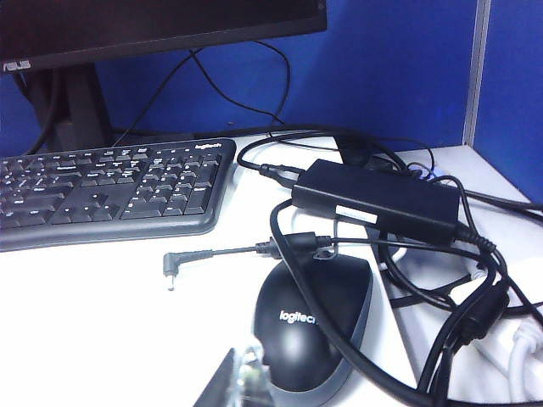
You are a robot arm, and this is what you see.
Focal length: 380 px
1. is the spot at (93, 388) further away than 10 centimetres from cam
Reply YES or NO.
YES
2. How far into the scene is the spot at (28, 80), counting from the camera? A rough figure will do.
Roughly 44 centimetres.
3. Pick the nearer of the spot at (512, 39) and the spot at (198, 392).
The spot at (198, 392) is the nearer one.
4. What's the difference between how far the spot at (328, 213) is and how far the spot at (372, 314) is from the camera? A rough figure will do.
It's 9 centimetres farther away.
